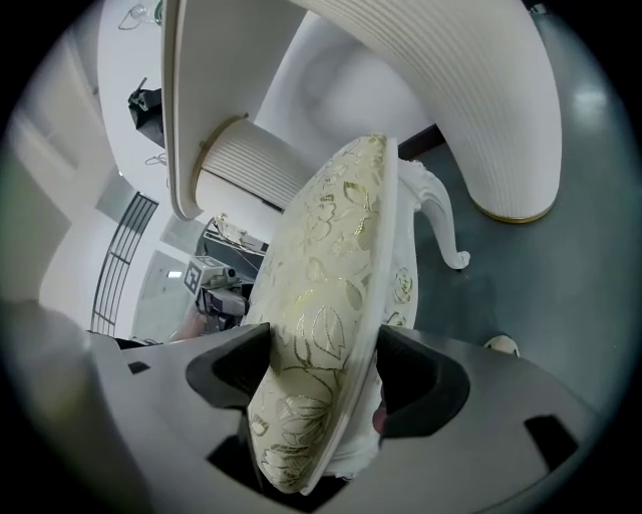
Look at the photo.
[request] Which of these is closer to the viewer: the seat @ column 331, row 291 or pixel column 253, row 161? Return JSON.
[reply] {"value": "seat @ column 331, row 291"}
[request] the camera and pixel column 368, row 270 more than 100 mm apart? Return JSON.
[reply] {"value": false}
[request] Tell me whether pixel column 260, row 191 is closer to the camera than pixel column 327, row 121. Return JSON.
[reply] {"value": true}
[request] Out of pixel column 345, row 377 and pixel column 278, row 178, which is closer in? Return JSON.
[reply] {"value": "pixel column 345, row 377"}
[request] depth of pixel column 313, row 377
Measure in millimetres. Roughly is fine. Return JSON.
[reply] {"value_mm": 66}
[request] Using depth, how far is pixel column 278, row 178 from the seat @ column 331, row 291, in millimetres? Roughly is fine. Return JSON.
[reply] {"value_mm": 487}
